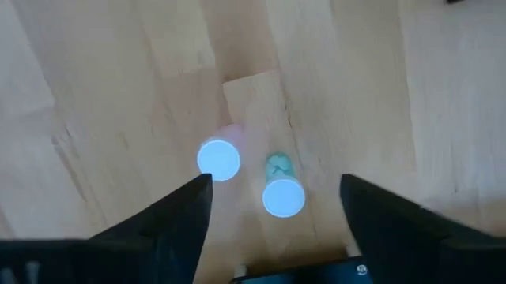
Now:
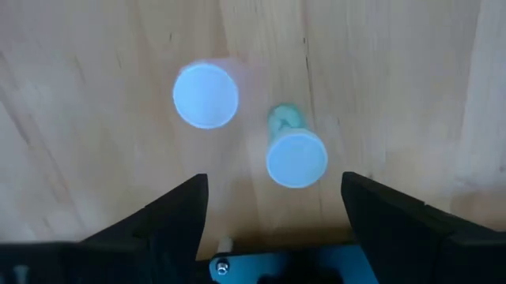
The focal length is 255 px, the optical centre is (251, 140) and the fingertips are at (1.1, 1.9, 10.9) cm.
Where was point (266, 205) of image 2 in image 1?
[271, 234]
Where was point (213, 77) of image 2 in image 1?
[222, 148]
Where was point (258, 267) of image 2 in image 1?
out of view
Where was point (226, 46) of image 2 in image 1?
[229, 116]
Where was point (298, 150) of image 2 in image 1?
[284, 190]
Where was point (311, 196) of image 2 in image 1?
[305, 223]
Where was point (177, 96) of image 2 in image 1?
[200, 162]
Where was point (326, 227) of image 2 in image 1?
[322, 250]
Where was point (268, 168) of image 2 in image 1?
[264, 204]
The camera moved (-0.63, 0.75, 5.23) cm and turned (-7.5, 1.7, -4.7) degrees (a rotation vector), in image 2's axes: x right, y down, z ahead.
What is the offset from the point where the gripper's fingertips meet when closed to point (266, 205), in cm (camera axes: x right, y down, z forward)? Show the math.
Same point in image 1: (271, 234)
Lens distortion: small
Corrected for the turn = (271, 234) rotated by (7.5, -1.7, 4.7) degrees = (257, 199)
Disparity in x = 257 - 266 = -9 px, too small to triangulate
Depth by eye: about 19.2 cm
Right of the camera = (x - centre x) * depth / focal length = (266 - 251) * 19.2 / 255 = 1.1 cm
Down from the camera = (y - centre y) * depth / focal length = (205 - 140) * 19.2 / 255 = 4.9 cm
Offset = (right, down, depth) - fingertips = (1.1, 4.9, 19.2) - (1.1, 1.9, 10.9) = (0.0, 3.0, 8.3) cm
Between the fingers? no
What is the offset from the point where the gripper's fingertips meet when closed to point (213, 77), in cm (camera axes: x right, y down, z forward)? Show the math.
Same point in image 1: (222, 148)
Lens distortion: small
Corrected for the turn = (222, 148) rotated by (7.5, -1.7, 4.7) degrees = (215, 112)
Disparity in y = 112 - 77 = 35 px
Pixels from centre = 112 - 140 = -28 px
Depth = (focal length * move down - pixels from centre * move ahead) / disparity = (255 * 0.75 - (-28) * 5.23) / 35 = (191.25 - (-146.44)) / 35 = 337.69 / 35 = 9.6 cm
Right of the camera = (x - centre x) * depth / focal length = (213 - 251) * 9.6 / 255 = -1.4 cm
Down from the camera = (y - centre y) * depth / focal length = (77 - 140) * 9.6 / 255 = -2.4 cm
Offset = (right, down, depth) - fingertips = (-1.4, -2.4, 9.6) - (1.1, 1.9, 10.9) = (-2.5, -4.3, -1.3) cm
Between the fingers? no
